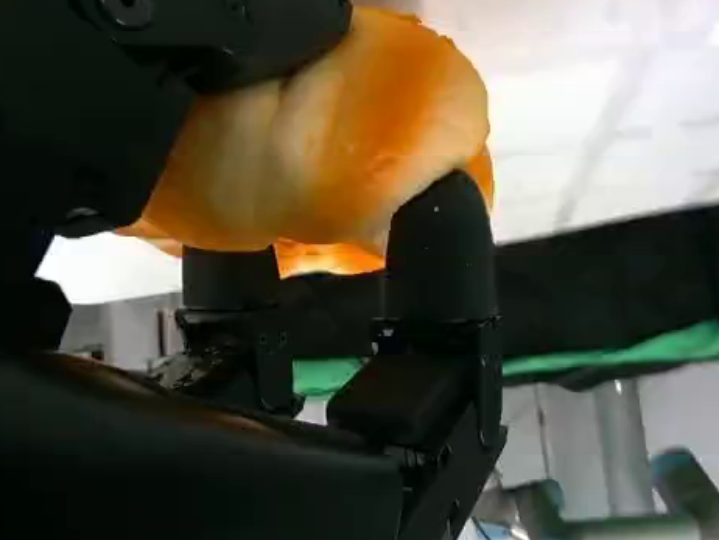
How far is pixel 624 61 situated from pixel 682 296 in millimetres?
609

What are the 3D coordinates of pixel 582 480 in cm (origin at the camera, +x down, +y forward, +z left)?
(57.6, 159.5, -61.1)

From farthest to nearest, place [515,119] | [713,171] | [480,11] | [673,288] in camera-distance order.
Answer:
[673,288] > [713,171] > [515,119] > [480,11]

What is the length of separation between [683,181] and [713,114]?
109 millimetres

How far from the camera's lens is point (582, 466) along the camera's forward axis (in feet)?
5.257

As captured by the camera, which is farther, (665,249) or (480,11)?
(665,249)

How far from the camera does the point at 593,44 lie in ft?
0.682

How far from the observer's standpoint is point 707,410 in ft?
4.835

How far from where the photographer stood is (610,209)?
422 mm

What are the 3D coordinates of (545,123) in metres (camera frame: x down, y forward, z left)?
(-0.065, 0.270, -0.083)

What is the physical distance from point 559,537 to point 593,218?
2.744 ft

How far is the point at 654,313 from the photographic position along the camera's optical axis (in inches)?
29.14

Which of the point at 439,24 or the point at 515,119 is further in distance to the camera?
the point at 515,119

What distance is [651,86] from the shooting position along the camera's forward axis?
0.241 metres

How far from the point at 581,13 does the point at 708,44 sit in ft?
0.190

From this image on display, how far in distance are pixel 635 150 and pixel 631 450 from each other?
1.394 meters

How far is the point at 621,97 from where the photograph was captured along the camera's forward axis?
24.9 cm

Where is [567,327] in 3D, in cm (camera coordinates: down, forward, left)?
(7.4, 76.3, -26.6)

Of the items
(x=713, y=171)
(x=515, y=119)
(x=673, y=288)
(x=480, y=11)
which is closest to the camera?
(x=480, y=11)

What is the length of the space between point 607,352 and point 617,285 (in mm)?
86

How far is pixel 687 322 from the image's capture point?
0.731 meters

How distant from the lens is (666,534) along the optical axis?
111.3 centimetres

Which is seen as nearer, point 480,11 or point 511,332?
point 480,11
